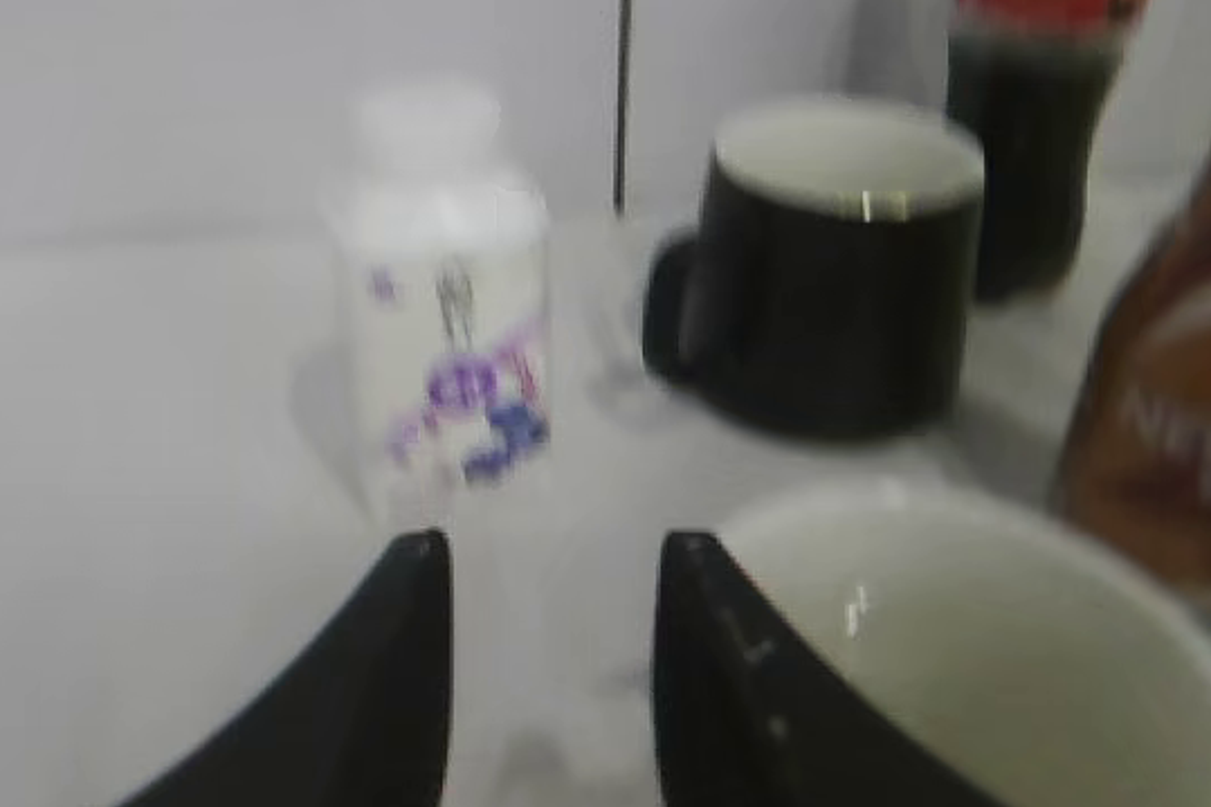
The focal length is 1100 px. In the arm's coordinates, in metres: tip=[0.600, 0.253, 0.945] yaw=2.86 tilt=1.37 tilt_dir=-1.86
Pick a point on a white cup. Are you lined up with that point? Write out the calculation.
White cup: pixel (958, 679)
Where the gripper would land if lowered straight down: below the image
Offset right in the image ≈ 0.075 m
Offset up in the image ≈ 0.054 m
Image right, in the arm's axes = (cos(yaw), sin(yaw)) = (cos(2.86), sin(2.86)) = (-0.961, 0.278)
Image up, in the arm's axes = (-sin(yaw), cos(yaw)) = (-0.278, -0.961)
Move = offset right × image right + offset up × image up = 0.075 × (-0.961, 0.278) + 0.054 × (-0.278, -0.961) = (-0.087, -0.031) m
Target = tip + move = (0.600, 0.253) + (-0.087, -0.031) = (0.513, 0.222) m
Length of the move = √((-0.087)² + (-0.031)²) = 0.092 m
Lined up (within 0.02 m)? 0.092 ≥ 0.02, so no
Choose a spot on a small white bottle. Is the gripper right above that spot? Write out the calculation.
Small white bottle: pixel (439, 302)
Where the gripper would land if lowered straight down: below the image
Offset right in the image ≈ -0.026 m
Offset up in the image ≈ 0.155 m
Image right, in the arm's axes = (cos(yaw), sin(yaw)) = (cos(2.86), sin(2.86)) = (-0.961, 0.278)
Image up, in the arm's axes = (-sin(yaw), cos(yaw)) = (-0.278, -0.961)
Move = offset right × image right + offset up × image up = -0.026 × (-0.961, 0.278) + 0.155 × (-0.278, -0.961) = (-0.018, -0.156) m
Target = tip + move = (0.600, 0.253) + (-0.018, -0.156) = (0.582, 0.097) m
Length of the move = √((-0.018)² + (-0.156)²) = 0.157 m
Lined up (within 0.02 m)? 0.157 ≥ 0.02, so no
